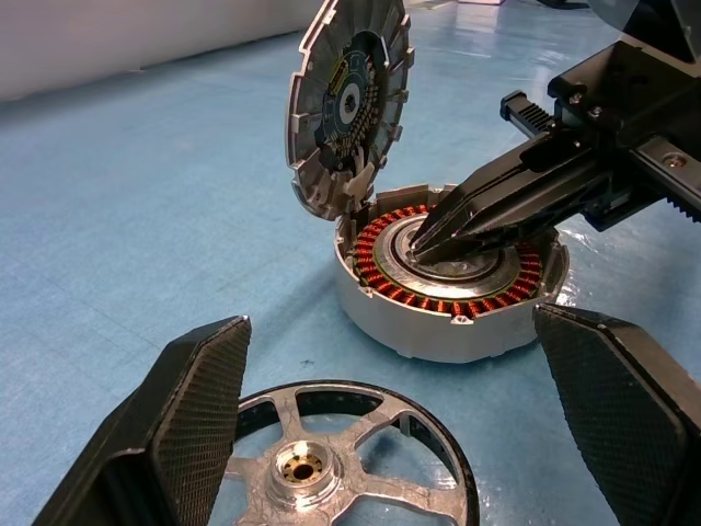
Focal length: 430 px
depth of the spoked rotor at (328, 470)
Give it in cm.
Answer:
From where the picture was taken, the spoked rotor at (328, 470) is about 10.4 centimeters away.
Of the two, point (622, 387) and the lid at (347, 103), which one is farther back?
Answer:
Depth comparison of point (622, 387) and the lid at (347, 103): the farther is the lid at (347, 103).
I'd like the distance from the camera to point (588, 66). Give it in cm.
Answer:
Seen from the camera, point (588, 66) lies at a depth of 15.9 centimeters.
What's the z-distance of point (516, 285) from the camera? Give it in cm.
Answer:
From the viewpoint of this photo, point (516, 285) is 16.5 centimeters away.
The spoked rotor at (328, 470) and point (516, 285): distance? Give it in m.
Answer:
The distance from the spoked rotor at (328, 470) to point (516, 285) is 0.101 meters.
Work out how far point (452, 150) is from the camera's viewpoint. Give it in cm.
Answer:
Seen from the camera, point (452, 150) lies at a depth of 33.1 centimeters.
